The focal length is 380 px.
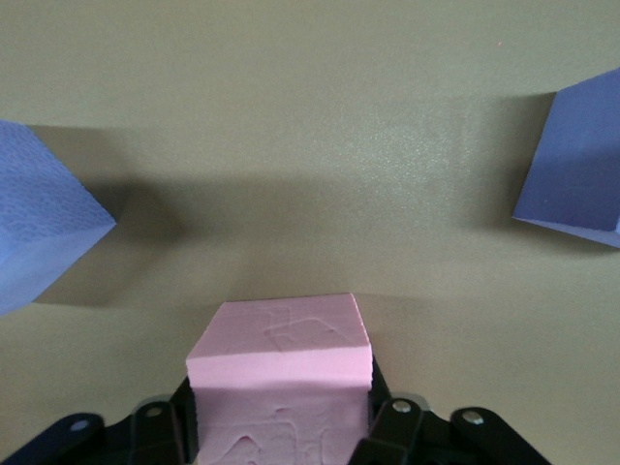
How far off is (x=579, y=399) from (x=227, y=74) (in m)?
0.229

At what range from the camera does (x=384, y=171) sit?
0.170 metres

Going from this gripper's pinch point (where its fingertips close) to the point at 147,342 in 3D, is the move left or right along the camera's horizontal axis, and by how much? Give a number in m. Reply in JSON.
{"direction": "left", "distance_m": 0.069}

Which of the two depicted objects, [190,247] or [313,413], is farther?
[190,247]

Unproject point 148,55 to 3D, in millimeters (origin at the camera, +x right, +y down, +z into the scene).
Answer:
(-72, -78, 163)

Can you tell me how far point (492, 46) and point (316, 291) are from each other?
0.440 feet

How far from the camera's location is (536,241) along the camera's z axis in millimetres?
174

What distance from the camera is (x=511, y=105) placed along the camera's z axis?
16.6 centimetres

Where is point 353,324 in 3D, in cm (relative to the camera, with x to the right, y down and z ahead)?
(1.5, 3.4, 14.2)

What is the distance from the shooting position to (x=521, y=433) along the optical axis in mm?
187

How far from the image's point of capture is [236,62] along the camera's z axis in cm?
16.4

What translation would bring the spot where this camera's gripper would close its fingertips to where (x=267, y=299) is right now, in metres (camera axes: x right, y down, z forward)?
(-0.010, -0.029, 0.013)

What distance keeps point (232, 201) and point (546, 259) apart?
0.150 meters

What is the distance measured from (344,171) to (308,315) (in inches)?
2.58

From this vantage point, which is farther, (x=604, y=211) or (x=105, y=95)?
(x=105, y=95)

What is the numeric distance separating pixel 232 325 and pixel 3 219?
8.4 cm

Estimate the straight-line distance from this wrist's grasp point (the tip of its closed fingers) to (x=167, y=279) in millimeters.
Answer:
70

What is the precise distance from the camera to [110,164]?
169 mm

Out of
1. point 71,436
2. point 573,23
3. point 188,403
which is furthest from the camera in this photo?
point 573,23

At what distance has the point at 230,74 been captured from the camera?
0.539ft

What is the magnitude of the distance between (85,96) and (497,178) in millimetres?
189

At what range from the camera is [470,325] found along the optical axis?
0.179m

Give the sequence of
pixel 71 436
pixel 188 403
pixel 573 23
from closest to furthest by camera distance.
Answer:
pixel 71 436
pixel 188 403
pixel 573 23

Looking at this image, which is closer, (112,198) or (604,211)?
(604,211)

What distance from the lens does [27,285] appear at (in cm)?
15.1

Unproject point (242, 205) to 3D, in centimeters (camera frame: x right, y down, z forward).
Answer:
(-3.2, -1.3, 17.2)

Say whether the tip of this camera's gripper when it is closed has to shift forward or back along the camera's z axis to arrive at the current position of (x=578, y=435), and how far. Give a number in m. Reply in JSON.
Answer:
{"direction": "forward", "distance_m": 0.023}
